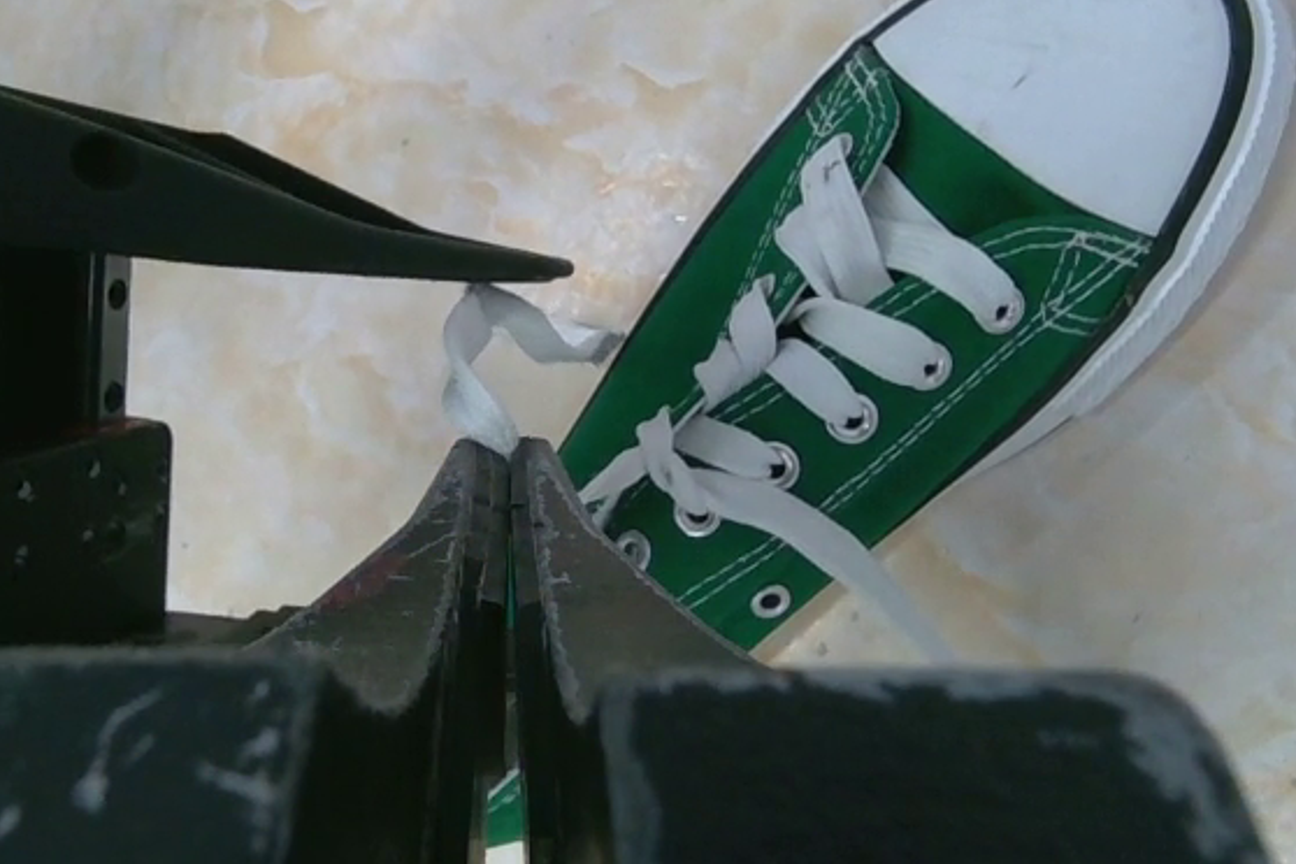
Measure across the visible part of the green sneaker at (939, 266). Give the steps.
Real span ≈ 9.0 cm
Edges: (765, 143), (1114, 390)
Span in pixels = √((1114 − 765)² + (390 − 143)²) = 428 px
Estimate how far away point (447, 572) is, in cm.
9.2
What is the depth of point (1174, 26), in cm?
18.3
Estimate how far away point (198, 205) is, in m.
0.139
